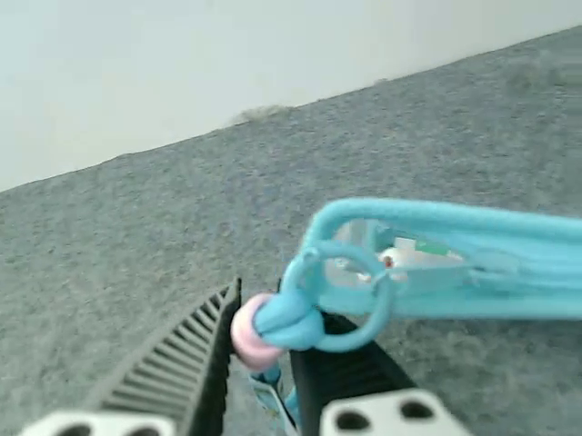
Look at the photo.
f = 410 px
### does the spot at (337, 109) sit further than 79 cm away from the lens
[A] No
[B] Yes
A

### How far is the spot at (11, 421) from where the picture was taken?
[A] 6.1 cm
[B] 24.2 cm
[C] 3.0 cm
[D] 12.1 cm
B

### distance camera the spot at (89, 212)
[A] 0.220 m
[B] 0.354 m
B

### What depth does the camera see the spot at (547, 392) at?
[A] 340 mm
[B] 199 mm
B

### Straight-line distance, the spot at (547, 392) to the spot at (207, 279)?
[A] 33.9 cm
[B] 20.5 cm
B

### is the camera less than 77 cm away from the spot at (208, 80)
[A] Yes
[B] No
A

